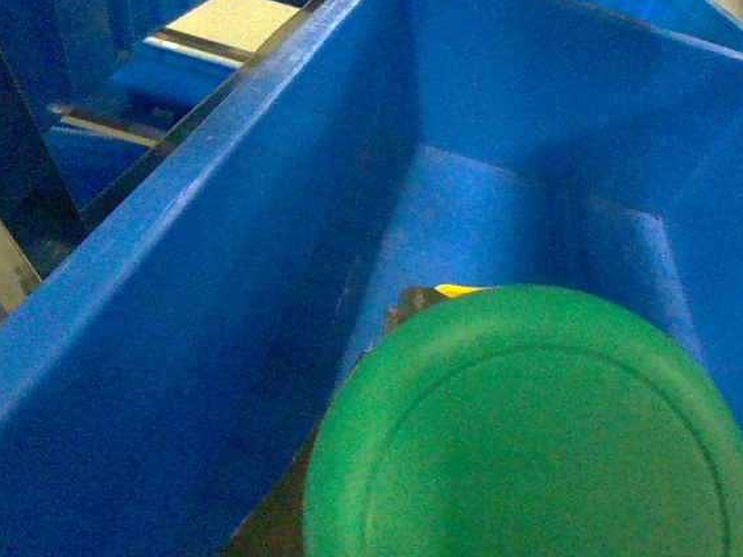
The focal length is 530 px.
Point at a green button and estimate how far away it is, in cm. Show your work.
Position in the image: (538, 431)
Endpoints: (323, 421), (734, 421)
Size in pixels = 734 − 323 = 411 px
True size ≈ 5.7 cm
Distance from the camera = focal length × true size / size in pixels = 530 × 5.7 / 411 = 7.4 cm
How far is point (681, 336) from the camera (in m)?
0.419
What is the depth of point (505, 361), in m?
0.070
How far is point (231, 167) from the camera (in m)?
0.187
